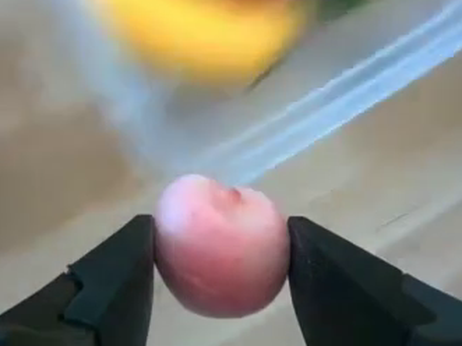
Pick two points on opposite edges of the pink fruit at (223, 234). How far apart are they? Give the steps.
Real size ~ 2.8 cm
Edge pixels: (223, 186), (223, 317)
Size in pixels = 317 - 186 = 131 px
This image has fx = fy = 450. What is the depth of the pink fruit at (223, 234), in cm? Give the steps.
Distance = focal length * real size / size in pixels = 450 * 2.8 / 131 = 9.6 cm
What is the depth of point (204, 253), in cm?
9.2
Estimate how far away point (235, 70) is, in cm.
19.2
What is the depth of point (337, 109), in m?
0.23
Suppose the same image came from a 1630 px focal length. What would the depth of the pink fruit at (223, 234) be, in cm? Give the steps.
Distance = focal length * real size / size in pixels = 1630 * 2.8 / 131 = 34.8 cm
